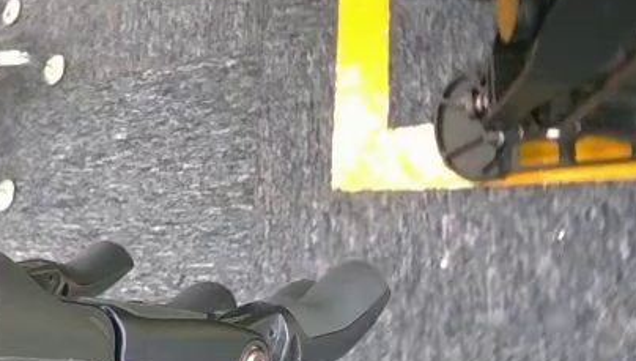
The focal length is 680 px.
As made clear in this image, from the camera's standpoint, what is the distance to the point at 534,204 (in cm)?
56.1

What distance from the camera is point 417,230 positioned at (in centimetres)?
60.7

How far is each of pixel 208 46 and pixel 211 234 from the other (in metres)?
0.227

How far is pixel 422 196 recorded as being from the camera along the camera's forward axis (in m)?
0.612

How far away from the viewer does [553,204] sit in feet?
1.818

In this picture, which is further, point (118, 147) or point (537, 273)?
point (118, 147)

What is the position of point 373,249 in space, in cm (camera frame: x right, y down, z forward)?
(4.6, 6.0, 62.7)

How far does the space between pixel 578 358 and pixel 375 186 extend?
209 mm

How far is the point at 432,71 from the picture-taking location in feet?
2.072

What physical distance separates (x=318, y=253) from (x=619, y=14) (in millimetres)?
400

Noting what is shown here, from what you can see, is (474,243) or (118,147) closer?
(474,243)

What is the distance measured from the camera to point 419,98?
63.4 centimetres

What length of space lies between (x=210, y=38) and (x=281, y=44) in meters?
0.111

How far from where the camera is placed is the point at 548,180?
1.836ft

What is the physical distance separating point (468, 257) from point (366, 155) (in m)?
0.133

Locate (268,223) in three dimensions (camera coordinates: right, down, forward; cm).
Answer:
(-5.2, 4.2, 69.4)

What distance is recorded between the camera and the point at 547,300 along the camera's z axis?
1.782ft

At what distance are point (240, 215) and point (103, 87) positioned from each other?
1.020ft

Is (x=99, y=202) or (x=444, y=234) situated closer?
(x=444, y=234)

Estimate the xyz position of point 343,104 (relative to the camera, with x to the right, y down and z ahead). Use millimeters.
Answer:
(23, -75, 675)

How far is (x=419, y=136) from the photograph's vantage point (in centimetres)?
62.6
